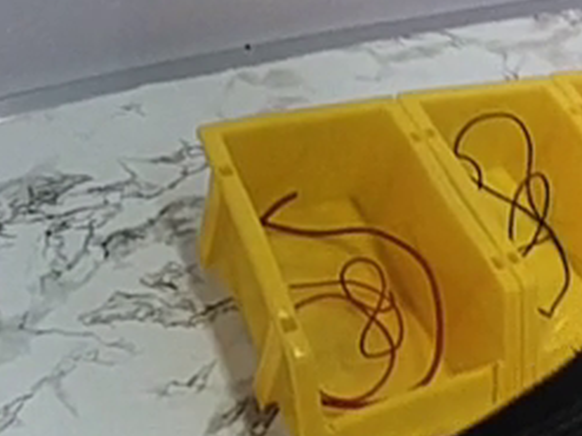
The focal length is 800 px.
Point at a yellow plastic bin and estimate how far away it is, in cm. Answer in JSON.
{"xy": [309, 180], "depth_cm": 45.5}
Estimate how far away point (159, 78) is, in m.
0.539
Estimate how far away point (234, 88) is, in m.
0.545
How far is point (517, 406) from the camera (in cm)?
12.7
